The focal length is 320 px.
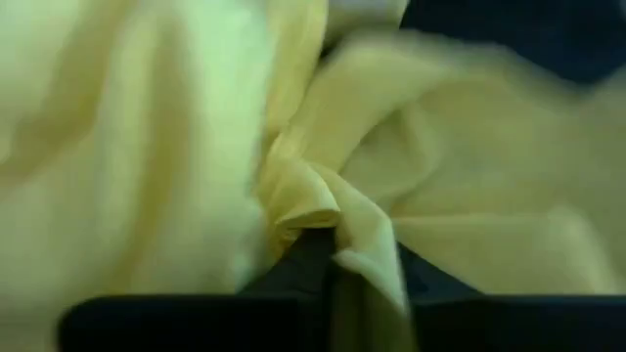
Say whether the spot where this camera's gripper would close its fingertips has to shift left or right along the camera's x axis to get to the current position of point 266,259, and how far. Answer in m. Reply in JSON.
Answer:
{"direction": "left", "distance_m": 0.025}

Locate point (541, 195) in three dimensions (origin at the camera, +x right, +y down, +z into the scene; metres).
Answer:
(0.102, 0.008, 0.139)

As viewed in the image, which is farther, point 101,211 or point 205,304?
point 101,211

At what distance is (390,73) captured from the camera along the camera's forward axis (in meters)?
0.128

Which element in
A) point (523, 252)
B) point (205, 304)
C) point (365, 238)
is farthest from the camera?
point (523, 252)

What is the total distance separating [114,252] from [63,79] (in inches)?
2.65

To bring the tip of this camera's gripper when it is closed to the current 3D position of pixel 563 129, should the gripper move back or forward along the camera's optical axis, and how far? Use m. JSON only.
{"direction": "forward", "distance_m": 0.041}

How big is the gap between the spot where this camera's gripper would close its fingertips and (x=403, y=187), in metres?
0.038

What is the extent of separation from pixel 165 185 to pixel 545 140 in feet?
0.543

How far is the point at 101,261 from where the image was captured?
0.100m

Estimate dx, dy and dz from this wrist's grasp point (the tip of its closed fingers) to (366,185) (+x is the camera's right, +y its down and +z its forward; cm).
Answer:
(1.1, -1.5, 1.9)

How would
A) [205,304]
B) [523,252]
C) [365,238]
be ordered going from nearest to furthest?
[205,304], [365,238], [523,252]

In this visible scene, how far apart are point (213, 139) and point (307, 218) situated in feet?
0.136

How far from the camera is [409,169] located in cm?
13.4

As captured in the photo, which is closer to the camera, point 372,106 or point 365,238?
point 365,238

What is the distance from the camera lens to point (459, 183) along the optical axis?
0.137 meters

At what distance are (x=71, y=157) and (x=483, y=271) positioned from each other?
15.6 centimetres

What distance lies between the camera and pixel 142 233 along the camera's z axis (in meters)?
0.101

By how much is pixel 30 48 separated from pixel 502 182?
0.631ft

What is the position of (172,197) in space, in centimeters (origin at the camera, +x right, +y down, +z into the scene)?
(-4.4, 0.6, 10.0)

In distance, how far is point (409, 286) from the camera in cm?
6.1

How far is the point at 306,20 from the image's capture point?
127 millimetres

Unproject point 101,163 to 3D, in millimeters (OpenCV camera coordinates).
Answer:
(-70, -4, 104)

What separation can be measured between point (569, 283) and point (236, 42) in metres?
0.155

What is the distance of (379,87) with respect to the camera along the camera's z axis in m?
0.128

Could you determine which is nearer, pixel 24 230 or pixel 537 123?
pixel 24 230

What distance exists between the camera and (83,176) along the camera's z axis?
0.343ft
